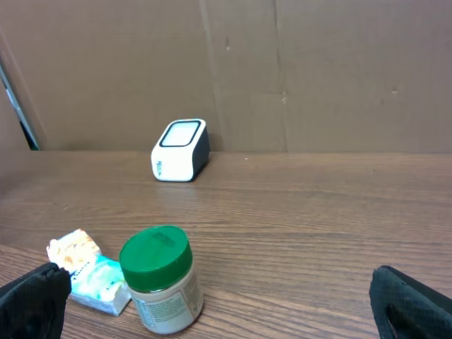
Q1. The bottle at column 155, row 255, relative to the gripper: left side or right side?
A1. left

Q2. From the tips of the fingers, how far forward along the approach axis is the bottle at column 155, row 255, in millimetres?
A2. 144

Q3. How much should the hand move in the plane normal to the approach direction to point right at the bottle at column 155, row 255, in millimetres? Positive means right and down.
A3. [-63, 114]

